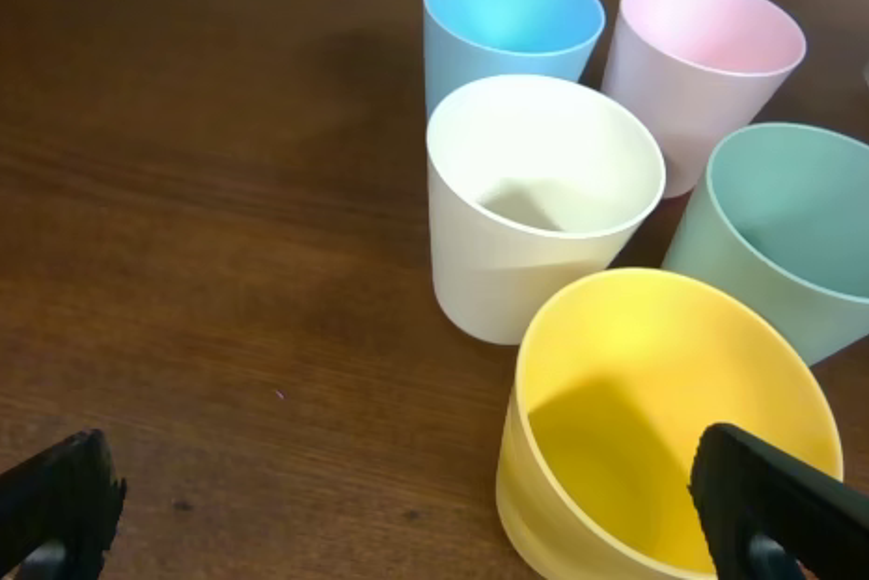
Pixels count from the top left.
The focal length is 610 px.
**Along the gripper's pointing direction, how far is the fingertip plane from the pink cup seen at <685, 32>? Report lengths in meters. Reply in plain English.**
The forward offset of the pink cup seen at <685, 32> from the gripper's fingertips along the gripper's pointing direction is 0.231 m.

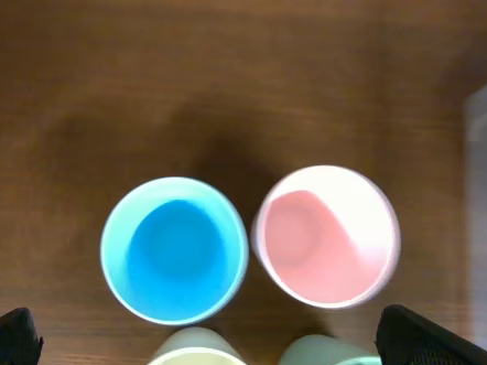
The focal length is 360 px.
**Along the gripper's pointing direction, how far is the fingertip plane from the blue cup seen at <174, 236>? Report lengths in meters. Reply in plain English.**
The forward offset of the blue cup seen at <174, 236> from the gripper's fingertips along the gripper's pointing direction is 0.166 m.

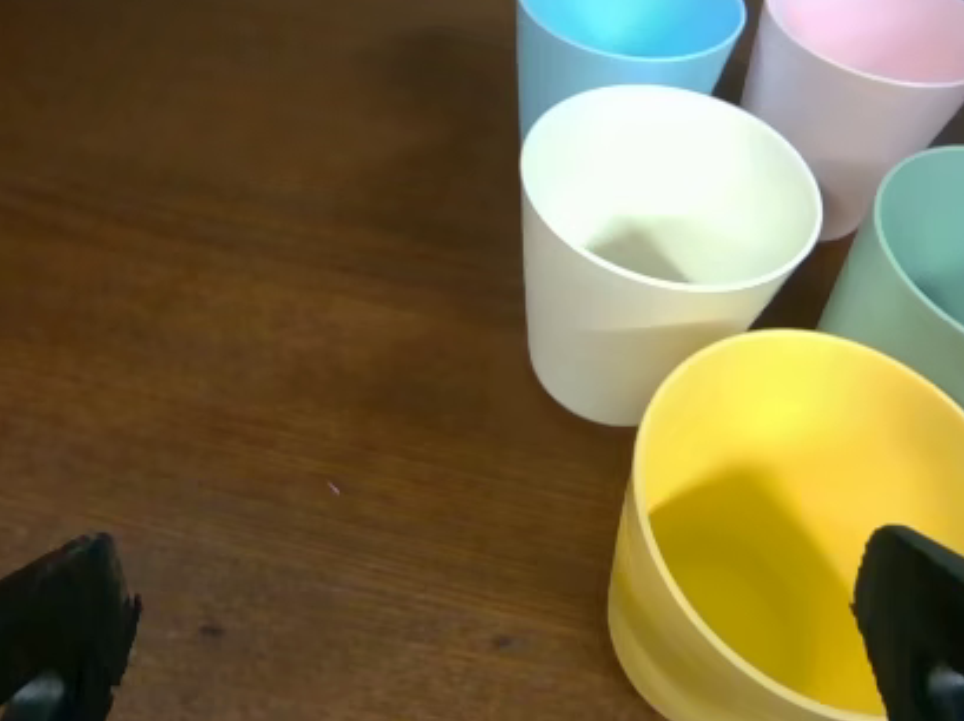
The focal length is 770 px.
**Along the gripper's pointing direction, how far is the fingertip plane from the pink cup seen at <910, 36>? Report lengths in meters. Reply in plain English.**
The forward offset of the pink cup seen at <910, 36> from the gripper's fingertips along the gripper's pointing direction is 0.221 m.

